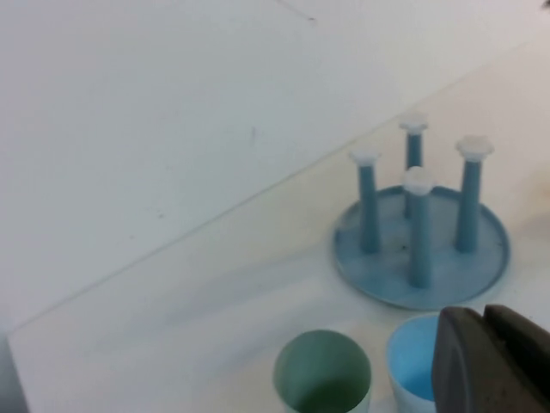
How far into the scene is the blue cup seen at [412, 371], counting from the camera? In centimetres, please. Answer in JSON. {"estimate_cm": 44.9}
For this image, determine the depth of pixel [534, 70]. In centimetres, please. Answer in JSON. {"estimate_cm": 81.5}
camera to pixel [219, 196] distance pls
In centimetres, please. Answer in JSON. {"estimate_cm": 67.0}
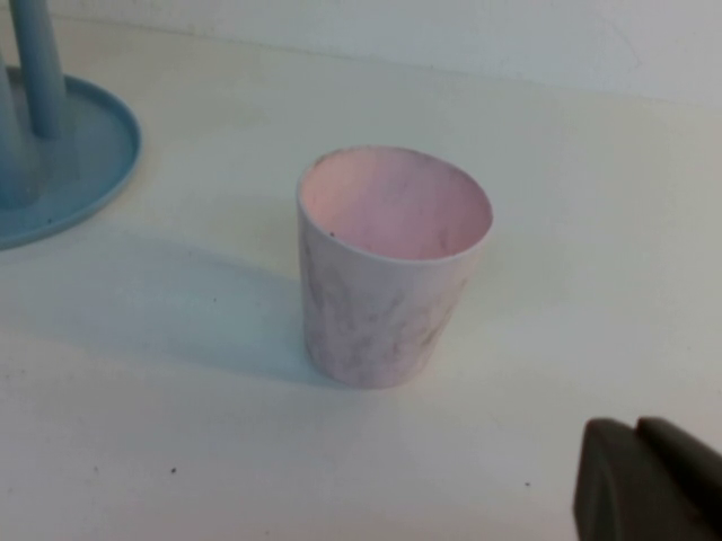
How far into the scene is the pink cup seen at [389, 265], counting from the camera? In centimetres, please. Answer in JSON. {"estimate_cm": 24.2}
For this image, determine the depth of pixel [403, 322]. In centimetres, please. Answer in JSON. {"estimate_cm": 27.0}
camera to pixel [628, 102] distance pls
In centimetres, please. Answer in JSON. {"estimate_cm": 57.9}
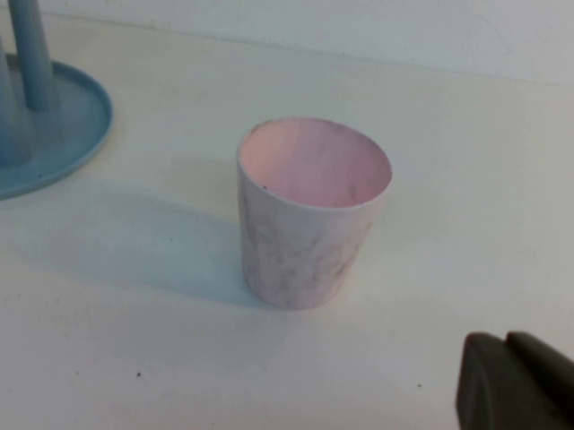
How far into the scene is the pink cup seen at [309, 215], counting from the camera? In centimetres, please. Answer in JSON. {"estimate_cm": 24.4}
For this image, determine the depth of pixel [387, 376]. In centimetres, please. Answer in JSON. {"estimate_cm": 27.8}
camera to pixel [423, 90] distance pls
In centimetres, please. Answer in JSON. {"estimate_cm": 54.1}
